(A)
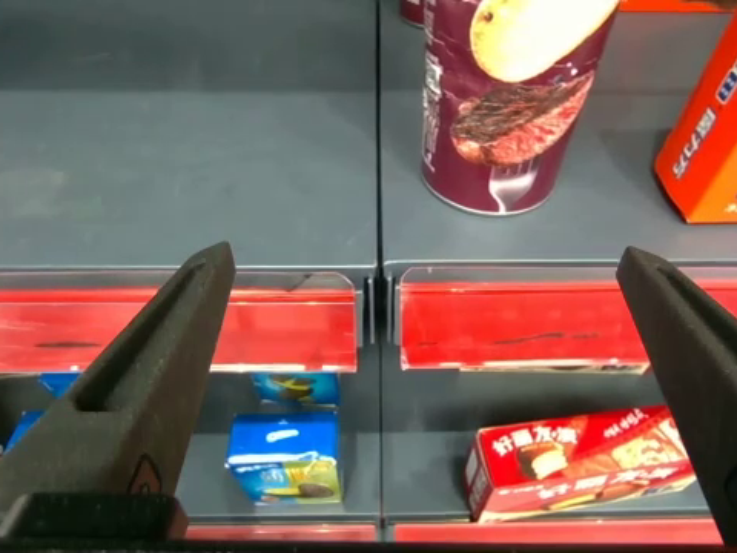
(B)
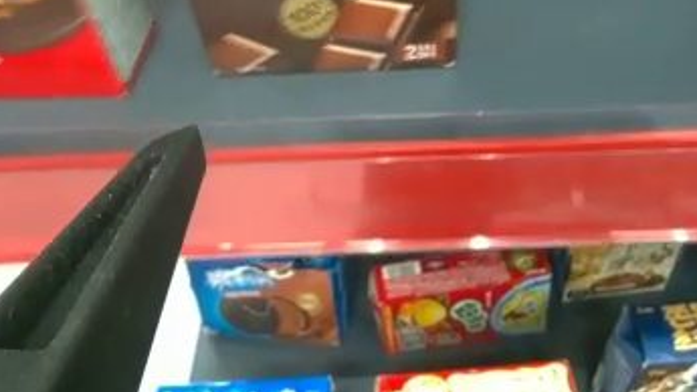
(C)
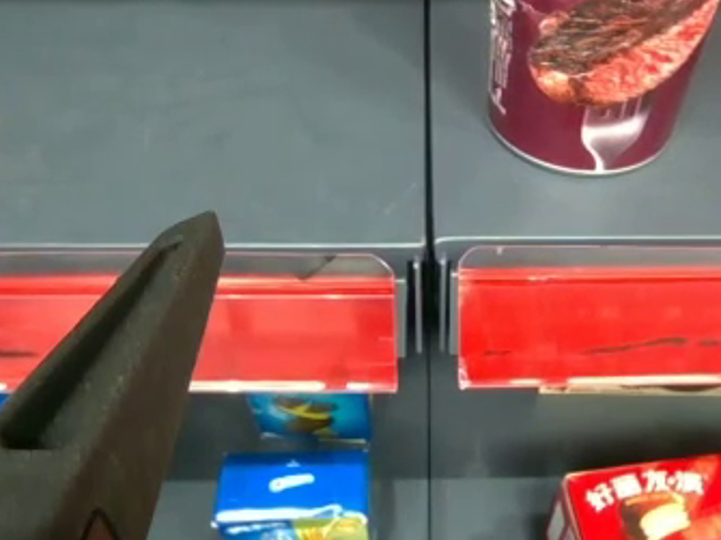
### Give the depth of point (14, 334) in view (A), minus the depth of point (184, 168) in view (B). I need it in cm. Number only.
10.5

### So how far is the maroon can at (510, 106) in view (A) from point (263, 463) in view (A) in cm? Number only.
38.1

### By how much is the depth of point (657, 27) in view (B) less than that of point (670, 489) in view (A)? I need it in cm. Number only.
26.4

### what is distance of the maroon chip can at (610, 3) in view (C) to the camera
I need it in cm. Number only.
18.2

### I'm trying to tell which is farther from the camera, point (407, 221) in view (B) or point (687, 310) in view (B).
point (687, 310) in view (B)

